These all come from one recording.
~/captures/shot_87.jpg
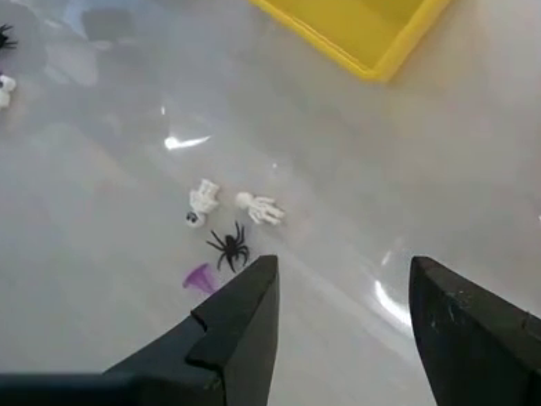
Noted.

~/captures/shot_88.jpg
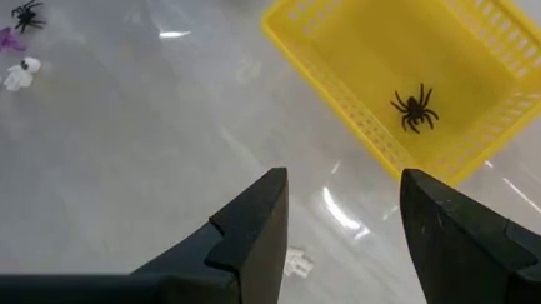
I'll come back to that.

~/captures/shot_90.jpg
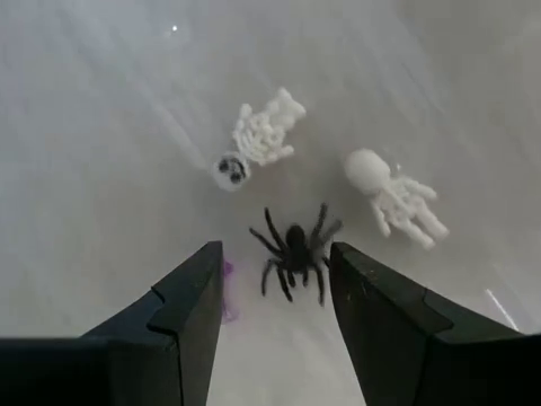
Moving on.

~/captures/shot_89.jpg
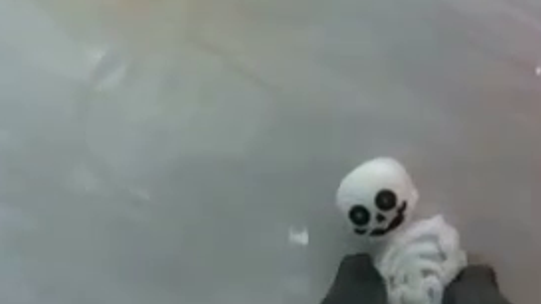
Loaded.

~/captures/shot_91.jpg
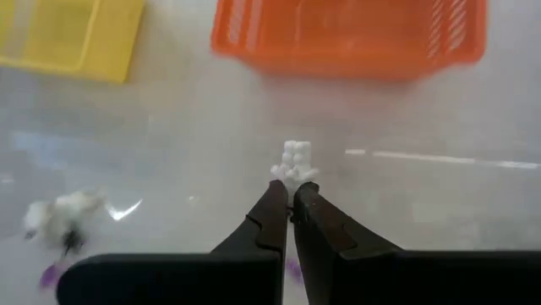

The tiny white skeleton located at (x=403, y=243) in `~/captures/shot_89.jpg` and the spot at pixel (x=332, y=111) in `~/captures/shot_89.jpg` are 2.4 cm apart.
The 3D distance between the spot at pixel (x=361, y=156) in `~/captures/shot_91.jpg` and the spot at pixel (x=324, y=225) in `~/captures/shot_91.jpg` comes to 14.4 cm.
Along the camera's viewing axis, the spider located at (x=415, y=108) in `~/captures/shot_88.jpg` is 27.3 cm out.
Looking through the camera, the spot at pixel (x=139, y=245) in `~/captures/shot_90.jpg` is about 13.3 cm away.
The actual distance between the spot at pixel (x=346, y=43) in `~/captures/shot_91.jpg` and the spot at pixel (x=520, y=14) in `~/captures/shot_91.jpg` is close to 11.9 cm.
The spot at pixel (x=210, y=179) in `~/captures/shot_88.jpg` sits 32.8 cm from the camera.
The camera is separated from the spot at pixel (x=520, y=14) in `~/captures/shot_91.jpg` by 19.2 cm.
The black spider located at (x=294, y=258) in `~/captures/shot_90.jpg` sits 12.8 cm from the camera.
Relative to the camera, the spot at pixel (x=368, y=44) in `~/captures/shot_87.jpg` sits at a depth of 28.5 cm.
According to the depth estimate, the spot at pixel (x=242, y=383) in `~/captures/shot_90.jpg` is 13.8 cm from the camera.
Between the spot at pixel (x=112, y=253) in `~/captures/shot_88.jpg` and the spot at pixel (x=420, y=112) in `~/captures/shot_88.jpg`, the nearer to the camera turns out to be the spot at pixel (x=420, y=112) in `~/captures/shot_88.jpg`.
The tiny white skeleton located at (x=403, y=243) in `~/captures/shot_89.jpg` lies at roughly 10.4 cm from the camera.
